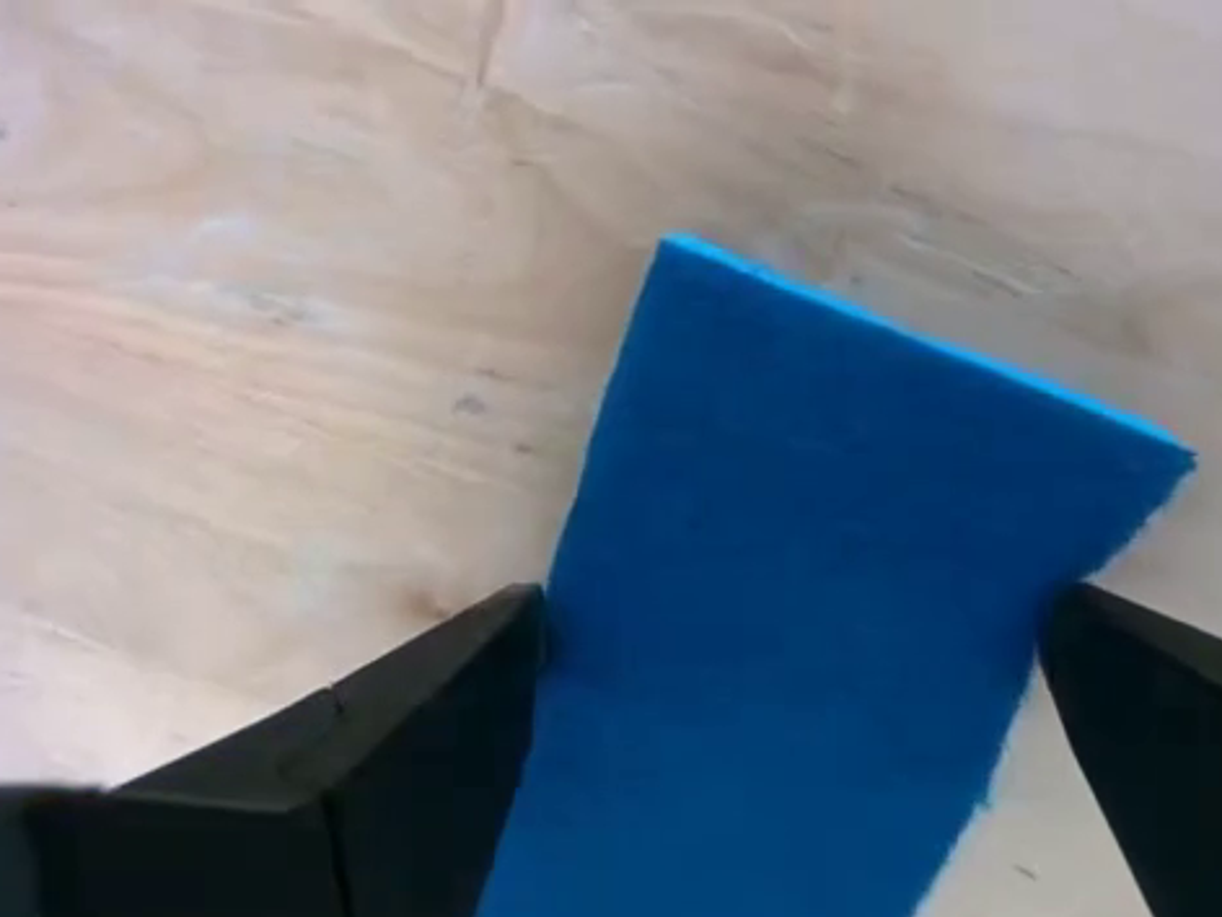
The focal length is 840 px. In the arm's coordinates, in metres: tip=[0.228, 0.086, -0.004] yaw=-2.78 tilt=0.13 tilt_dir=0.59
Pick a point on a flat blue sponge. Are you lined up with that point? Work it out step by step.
Flat blue sponge: pixel (829, 622)
Going straight down, the gripper lands at: (785, 611)
Gap right in the picture: about 0.006 m
Gap up in the picture: about 0.000 m
Picture right, in the arm's axes = (cos(yaw), sin(yaw)) = (cos(-2.78), sin(-2.78)) = (-0.935, -0.354)
Picture up, in the arm's axes = (-sin(yaw), cos(yaw)) = (0.354, -0.935)
Move = gap right * picture right + gap up * picture up = 0.006 * (-0.935, -0.354) + 0.000 * (0.354, -0.935) = (-0.006, -0.002) m
New position = tip + move = (0.228, 0.086) + (-0.006, -0.002) = (0.222, 0.084) m
Distance to move = sqrt((-0.006)^2 + (-0.002)^2) = 0.006 m
Lined up (within 0.02 m)? 0.006 < 0.02, so yes
